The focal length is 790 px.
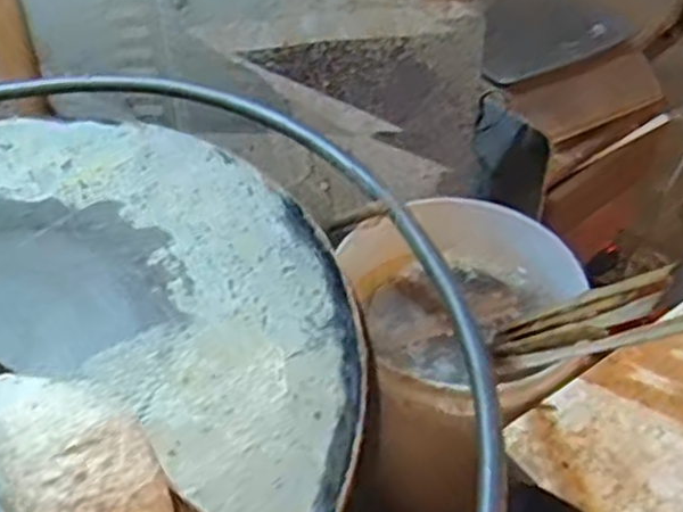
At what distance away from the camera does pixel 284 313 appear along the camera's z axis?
2.066 feet

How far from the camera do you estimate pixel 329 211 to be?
3.784 ft

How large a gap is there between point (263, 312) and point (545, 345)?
32.8cm

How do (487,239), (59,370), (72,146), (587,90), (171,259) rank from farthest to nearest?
(587,90) > (487,239) > (72,146) > (171,259) > (59,370)

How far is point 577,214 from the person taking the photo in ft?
5.284

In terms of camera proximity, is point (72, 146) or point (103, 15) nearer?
point (72, 146)

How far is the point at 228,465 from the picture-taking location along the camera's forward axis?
1.765ft

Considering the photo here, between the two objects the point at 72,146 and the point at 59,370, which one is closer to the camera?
the point at 59,370

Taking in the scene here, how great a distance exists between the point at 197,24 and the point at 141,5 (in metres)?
0.075

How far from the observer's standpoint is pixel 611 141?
1460 mm

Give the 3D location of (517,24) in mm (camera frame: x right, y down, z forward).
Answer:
(397, -527, 1794)

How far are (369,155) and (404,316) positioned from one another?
268 mm

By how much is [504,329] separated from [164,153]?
43.5cm

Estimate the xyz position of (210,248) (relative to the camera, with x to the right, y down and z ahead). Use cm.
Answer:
(-11.5, -0.7, 67.9)

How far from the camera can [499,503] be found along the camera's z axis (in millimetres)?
544

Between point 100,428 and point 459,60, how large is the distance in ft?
2.319

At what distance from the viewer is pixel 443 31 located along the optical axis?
985mm

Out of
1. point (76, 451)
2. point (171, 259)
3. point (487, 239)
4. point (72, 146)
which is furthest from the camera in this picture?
point (487, 239)

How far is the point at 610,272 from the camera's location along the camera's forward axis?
5.595ft

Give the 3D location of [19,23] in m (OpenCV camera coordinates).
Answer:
(-0.430, -0.311, 1.015)

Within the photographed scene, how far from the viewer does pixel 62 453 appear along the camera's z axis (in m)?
0.471

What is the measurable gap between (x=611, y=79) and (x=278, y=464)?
1.143 meters

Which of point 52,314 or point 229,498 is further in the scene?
point 52,314
